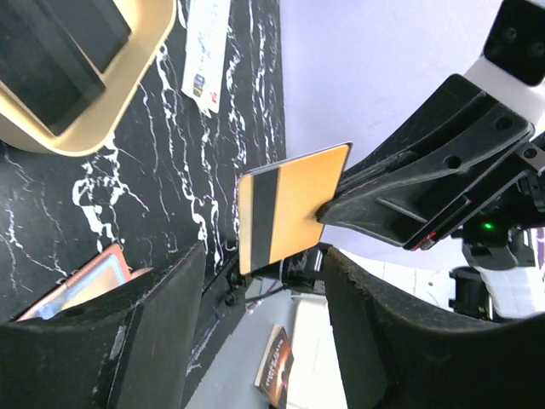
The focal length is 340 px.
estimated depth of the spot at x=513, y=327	38 mm
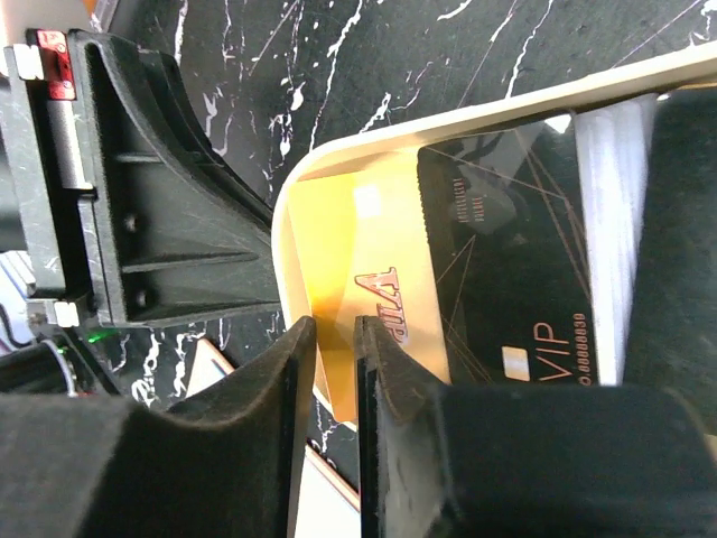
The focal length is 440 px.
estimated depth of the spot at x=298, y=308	159 mm
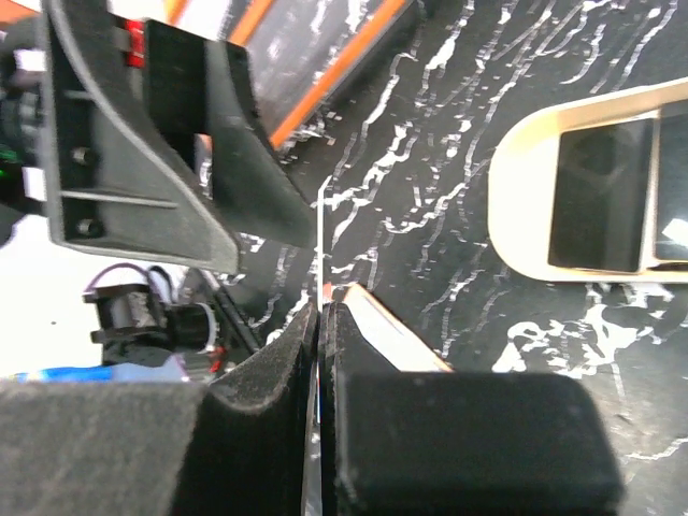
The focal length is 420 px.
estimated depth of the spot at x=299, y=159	461 mm
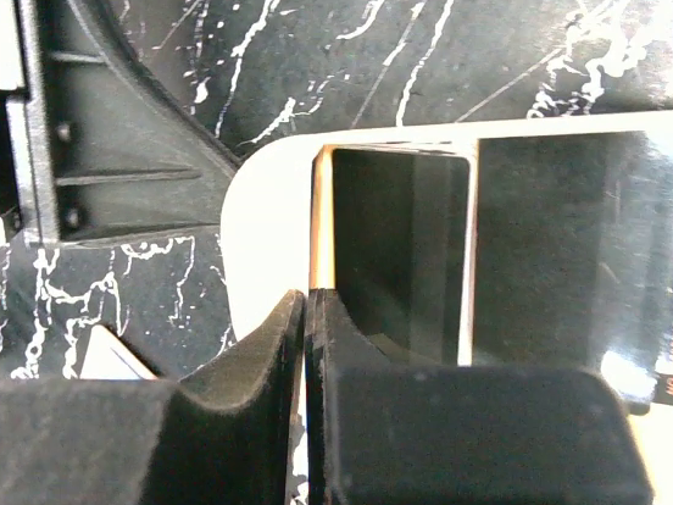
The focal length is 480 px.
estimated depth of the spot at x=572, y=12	141 mm
